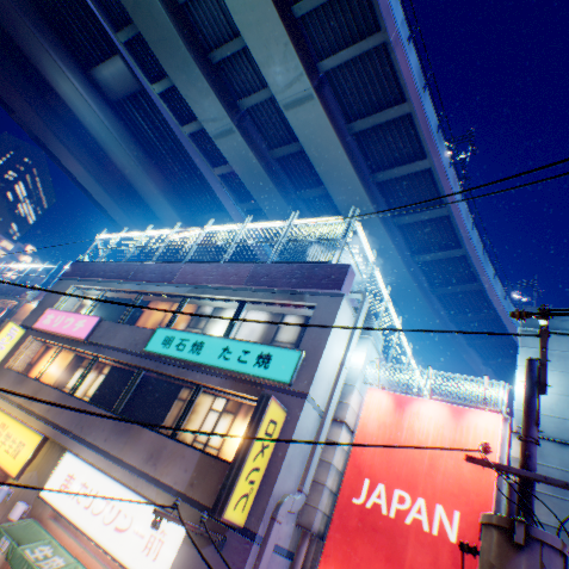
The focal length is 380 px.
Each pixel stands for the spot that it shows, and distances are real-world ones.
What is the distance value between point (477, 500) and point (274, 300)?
6.64 meters

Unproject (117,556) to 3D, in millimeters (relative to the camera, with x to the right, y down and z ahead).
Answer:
(-3821, 6172, 8517)

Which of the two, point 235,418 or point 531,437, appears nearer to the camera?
point 531,437

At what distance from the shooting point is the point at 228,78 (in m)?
21.1

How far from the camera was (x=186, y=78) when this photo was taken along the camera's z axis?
20.1 metres

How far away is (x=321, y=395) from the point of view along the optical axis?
9.69m

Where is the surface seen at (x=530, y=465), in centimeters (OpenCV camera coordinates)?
(354, 263, 597)

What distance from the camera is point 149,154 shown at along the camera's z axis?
30.5m

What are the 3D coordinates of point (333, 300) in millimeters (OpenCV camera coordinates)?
(1296, 414, 10664)

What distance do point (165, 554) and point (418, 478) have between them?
5666 mm

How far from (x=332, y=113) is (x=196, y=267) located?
11.3 meters

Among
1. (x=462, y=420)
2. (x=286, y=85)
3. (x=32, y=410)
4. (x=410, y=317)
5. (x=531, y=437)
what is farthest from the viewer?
(x=410, y=317)

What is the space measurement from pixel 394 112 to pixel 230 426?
55.4 feet

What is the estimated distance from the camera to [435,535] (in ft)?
25.8

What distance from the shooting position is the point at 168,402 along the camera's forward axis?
11.6 metres

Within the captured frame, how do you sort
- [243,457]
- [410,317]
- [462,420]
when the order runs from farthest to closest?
[410,317]
[462,420]
[243,457]

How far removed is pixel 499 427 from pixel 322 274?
553 centimetres

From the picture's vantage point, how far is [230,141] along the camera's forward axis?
2264 centimetres

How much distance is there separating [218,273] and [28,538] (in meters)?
9.09

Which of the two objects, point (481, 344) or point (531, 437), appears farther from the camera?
point (481, 344)

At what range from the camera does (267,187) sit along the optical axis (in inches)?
972

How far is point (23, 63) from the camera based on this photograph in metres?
27.2

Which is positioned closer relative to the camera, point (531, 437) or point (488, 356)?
point (531, 437)
